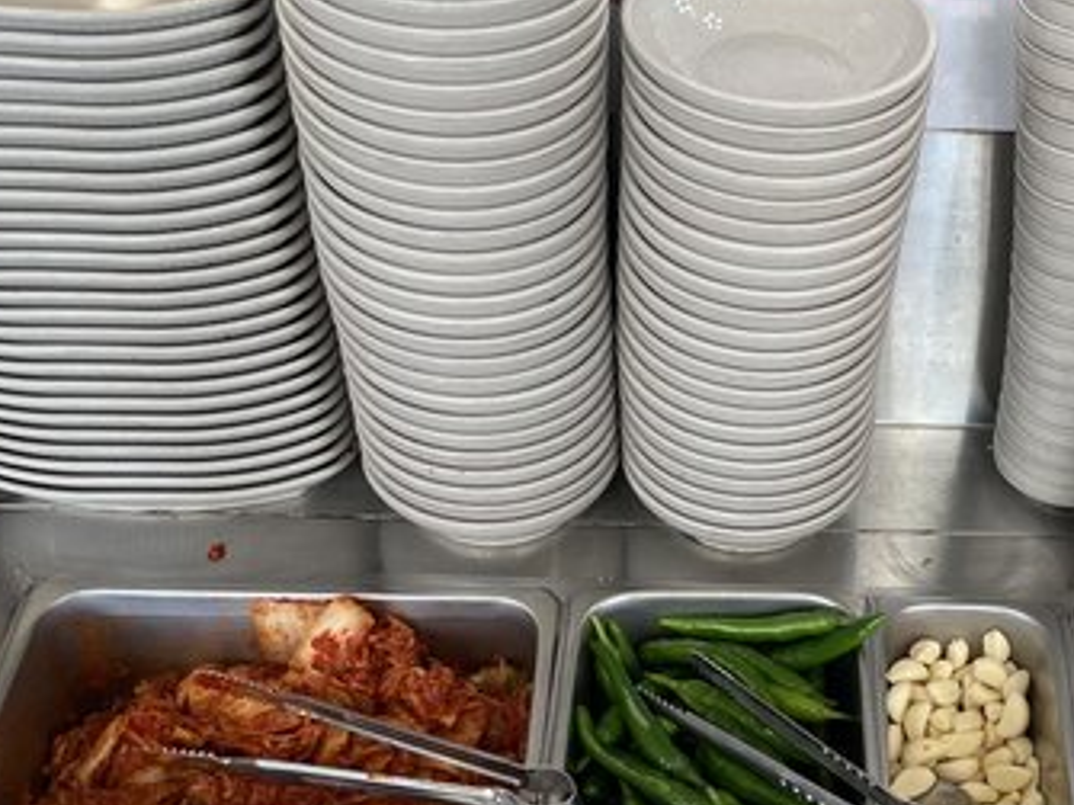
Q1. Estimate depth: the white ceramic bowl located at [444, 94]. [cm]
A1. Measured from the camera, the white ceramic bowl located at [444, 94] is 94.6 cm away.

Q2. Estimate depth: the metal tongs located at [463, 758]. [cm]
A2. Measured from the camera, the metal tongs located at [463, 758] is 106.4 cm away.

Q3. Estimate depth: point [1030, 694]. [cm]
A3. Measured from the camera, point [1030, 694] is 119.1 cm away.

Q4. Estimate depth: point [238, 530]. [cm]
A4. Measured from the camera, point [238, 530] is 121.2 cm away.

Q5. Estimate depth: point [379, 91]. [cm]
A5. Measured from the camera, point [379, 91] is 94.5 cm away.

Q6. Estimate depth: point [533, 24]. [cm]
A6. Measured from the camera, point [533, 24] is 93.6 cm away.

